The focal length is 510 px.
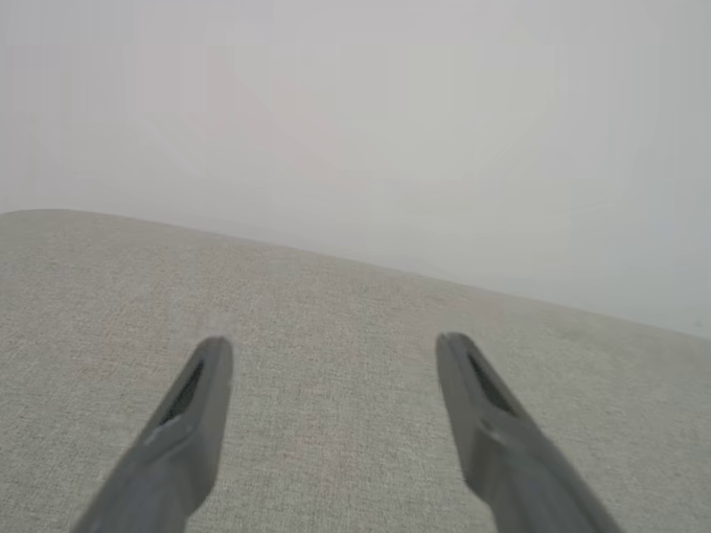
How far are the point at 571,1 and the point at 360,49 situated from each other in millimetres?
237

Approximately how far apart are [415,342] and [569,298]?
0.459m

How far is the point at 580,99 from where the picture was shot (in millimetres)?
618

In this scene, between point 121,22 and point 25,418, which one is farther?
point 121,22

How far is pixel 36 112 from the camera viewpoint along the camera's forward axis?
58.8 cm

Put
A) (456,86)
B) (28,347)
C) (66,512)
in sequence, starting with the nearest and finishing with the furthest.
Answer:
1. (66,512)
2. (28,347)
3. (456,86)

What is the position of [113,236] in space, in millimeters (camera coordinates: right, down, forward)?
(-223, -28, 462)

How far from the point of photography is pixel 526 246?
710 millimetres

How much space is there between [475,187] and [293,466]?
0.489 m

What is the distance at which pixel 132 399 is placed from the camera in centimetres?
27.9

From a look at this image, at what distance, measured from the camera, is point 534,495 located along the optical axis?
6.5 cm

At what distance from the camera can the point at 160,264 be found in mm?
423

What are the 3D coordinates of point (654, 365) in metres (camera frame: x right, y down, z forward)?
(0.242, 0.080, 0.416)

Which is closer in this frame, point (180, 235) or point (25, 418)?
point (25, 418)

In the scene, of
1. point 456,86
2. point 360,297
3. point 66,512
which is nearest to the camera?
point 66,512

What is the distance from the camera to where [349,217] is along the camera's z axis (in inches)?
26.55

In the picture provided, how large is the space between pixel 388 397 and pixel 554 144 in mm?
460

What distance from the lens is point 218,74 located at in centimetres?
58.2

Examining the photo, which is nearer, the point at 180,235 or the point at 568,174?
the point at 180,235

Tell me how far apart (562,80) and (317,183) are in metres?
0.316

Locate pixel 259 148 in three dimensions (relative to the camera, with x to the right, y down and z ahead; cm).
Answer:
(-11.8, -14.6, 62.6)

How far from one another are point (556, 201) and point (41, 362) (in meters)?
0.614

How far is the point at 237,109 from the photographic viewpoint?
1.975 ft
